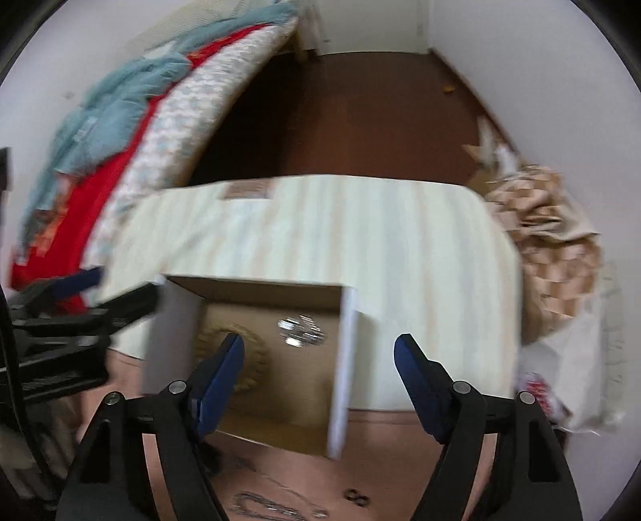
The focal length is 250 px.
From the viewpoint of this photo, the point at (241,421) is 186 millimeters away.
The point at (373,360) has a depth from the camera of 211 millimeters.
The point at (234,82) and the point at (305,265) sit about 746 millimeters from each other.
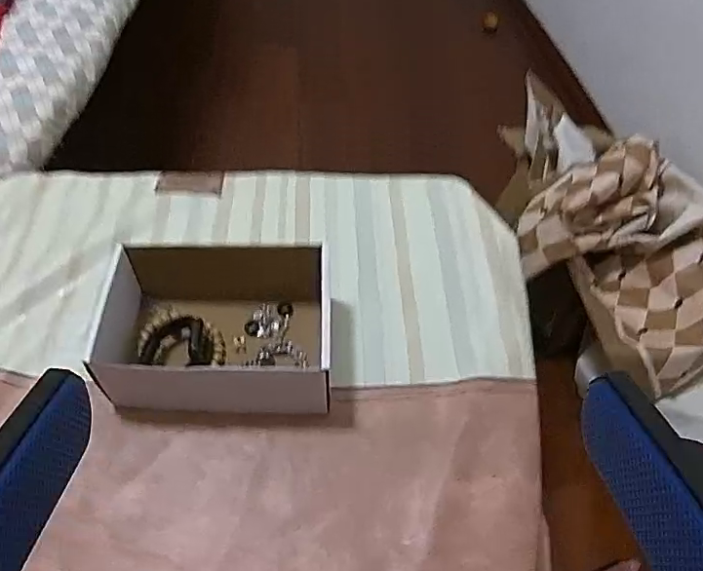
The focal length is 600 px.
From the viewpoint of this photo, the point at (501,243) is 583 millimeters away.
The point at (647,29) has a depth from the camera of 1070 millimeters.
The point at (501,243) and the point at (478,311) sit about 86 millimeters from each other.
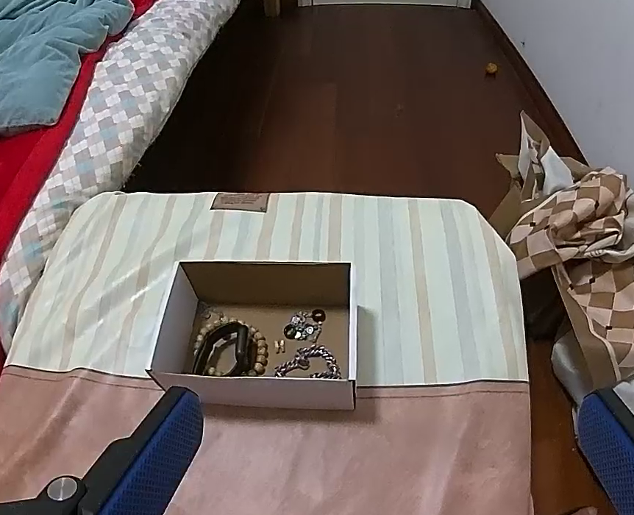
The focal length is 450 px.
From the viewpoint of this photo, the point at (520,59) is 1594 millimeters away.
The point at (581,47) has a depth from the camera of 1098 millimeters.
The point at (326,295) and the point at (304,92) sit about 1320 millimeters from each other.
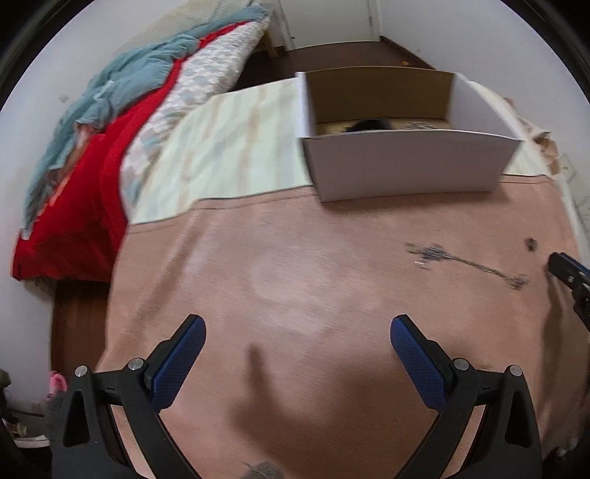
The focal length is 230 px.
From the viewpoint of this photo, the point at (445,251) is 149 millimeters away.
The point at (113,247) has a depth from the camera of 347 millimeters.
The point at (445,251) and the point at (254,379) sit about 173 millimeters from each other.
